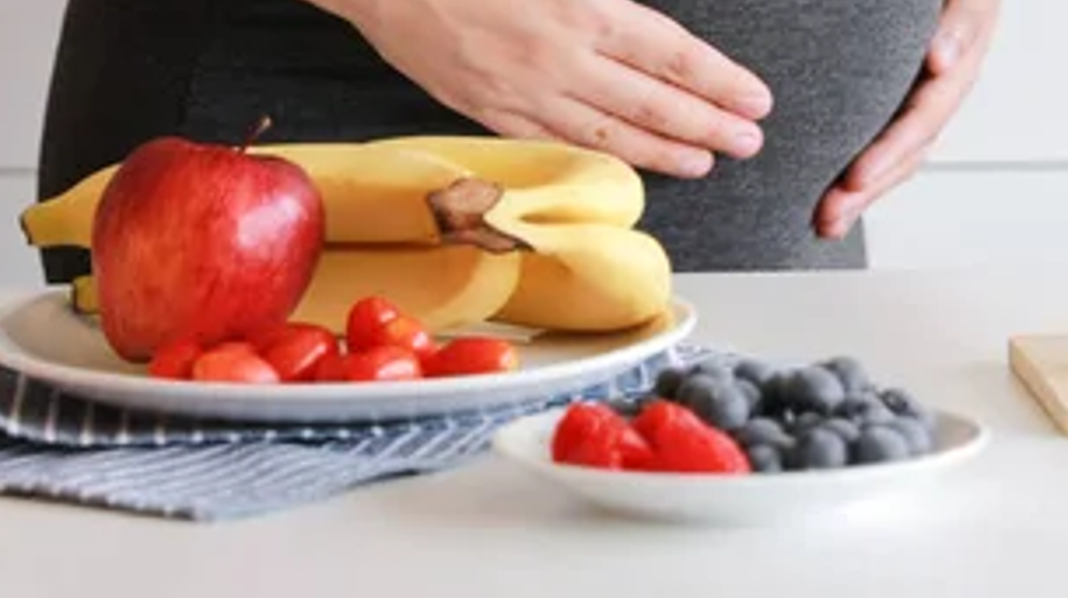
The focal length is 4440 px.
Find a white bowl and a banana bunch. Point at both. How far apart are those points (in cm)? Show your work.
White bowl: pixel (740, 487), depth ≈ 136.0 cm
Banana bunch: pixel (453, 236), depth ≈ 152.8 cm
Difference in the image plane ≈ 11.6 cm
Depth difference = 152.8 − 136.0 = 16.8 cm
Straight-line distance = √(difference in the image plane² + depth difference²) = √(11.6² + 16.8²) = 20.4 cm
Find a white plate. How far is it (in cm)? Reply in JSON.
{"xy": [309, 403], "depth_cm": 147.8}
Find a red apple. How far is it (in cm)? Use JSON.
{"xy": [201, 246], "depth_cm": 151.7}
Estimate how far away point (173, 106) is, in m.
1.960
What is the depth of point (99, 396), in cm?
150.1
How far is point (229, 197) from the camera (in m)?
1.523
